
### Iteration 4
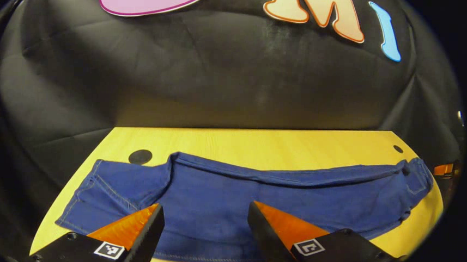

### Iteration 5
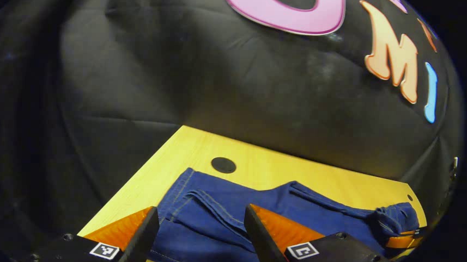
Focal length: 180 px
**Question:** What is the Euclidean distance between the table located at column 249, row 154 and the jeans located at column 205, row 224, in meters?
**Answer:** 0.262 meters

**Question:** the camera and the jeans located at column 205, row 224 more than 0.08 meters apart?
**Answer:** yes

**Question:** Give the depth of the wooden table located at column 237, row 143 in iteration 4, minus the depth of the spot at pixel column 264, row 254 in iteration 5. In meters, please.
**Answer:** 0.340 meters

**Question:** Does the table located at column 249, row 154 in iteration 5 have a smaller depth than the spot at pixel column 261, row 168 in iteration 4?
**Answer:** no

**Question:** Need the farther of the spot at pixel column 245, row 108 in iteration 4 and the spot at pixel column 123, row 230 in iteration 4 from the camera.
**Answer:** the spot at pixel column 245, row 108 in iteration 4

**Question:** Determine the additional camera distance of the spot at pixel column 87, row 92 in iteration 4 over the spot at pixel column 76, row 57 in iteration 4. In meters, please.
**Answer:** 0.067 meters

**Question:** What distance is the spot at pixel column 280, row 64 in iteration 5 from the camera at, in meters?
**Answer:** 0.370 meters

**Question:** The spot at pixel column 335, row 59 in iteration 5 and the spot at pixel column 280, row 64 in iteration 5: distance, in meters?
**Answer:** 0.151 meters

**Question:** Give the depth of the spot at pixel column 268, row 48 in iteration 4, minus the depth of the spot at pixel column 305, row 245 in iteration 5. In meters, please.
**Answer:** 0.275 meters

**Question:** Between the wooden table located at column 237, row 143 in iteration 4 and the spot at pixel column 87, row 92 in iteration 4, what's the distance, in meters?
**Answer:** 0.430 meters

